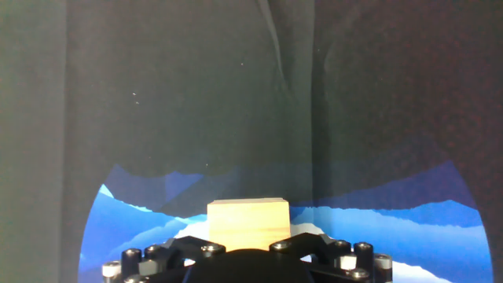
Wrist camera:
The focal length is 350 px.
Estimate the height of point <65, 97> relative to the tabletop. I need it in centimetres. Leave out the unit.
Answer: 0.0
